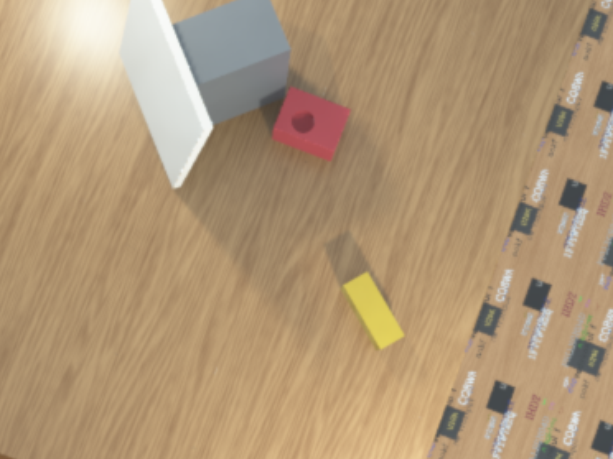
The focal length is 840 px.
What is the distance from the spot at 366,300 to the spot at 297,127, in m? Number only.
0.20
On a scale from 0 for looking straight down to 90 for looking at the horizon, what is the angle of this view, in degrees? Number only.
11
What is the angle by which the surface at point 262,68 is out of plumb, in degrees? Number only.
1
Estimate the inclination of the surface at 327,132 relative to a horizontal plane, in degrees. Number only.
0
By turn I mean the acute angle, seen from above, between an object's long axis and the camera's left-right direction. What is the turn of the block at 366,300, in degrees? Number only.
60
